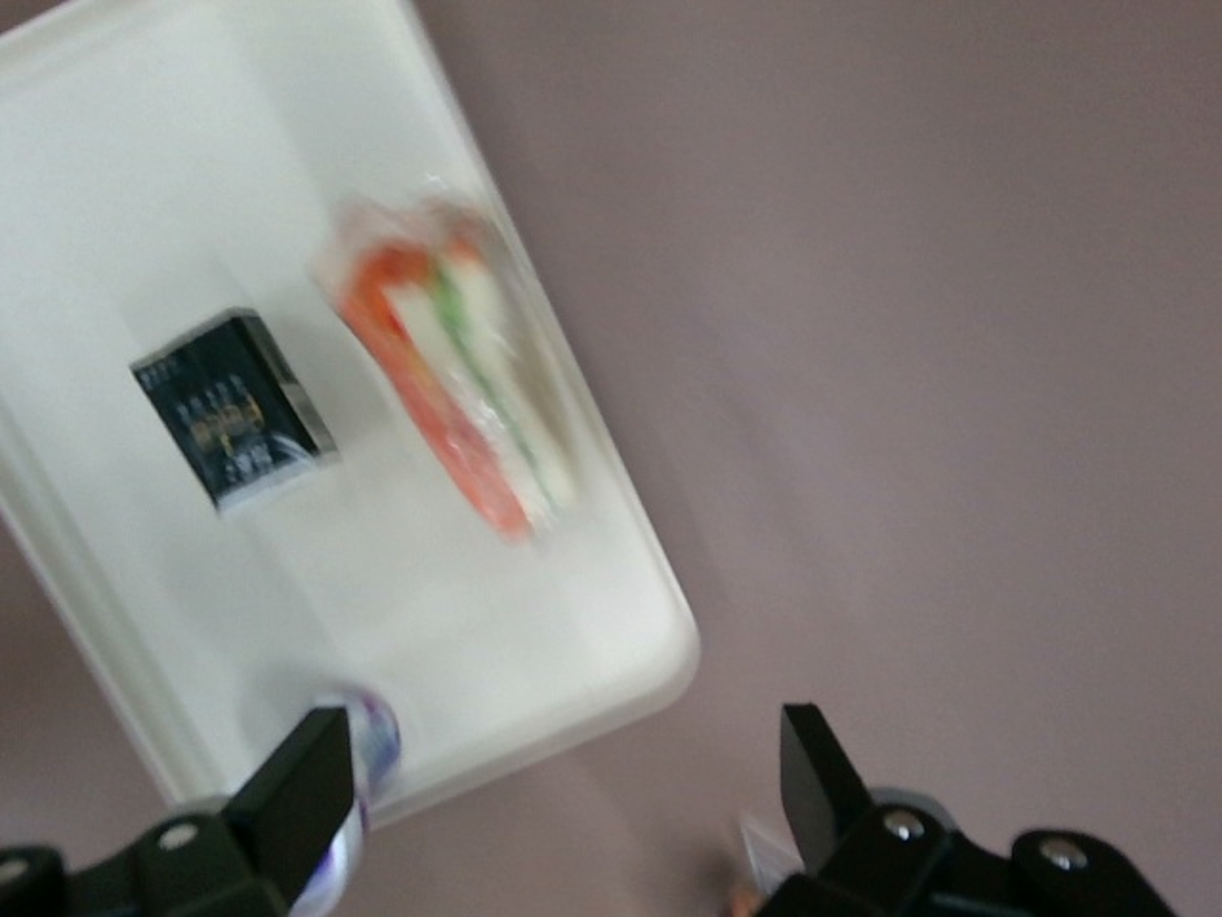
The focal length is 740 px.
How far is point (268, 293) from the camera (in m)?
0.328
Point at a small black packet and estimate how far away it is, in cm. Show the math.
Location: (231, 409)
Edges: (190, 335), (278, 480)
Size in pixels = sqrt((278 - 190)^2 + (480 - 335)^2) = 170 px
True size: about 7.0 cm
Depth = focal length * true size / size in pixels = 740 * 7.0 / 170 = 30.5 cm
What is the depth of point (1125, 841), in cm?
37.1
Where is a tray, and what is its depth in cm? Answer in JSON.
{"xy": [170, 172], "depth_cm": 32.1}
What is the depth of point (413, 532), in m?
0.344
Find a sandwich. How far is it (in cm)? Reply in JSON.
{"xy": [459, 381], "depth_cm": 27.0}
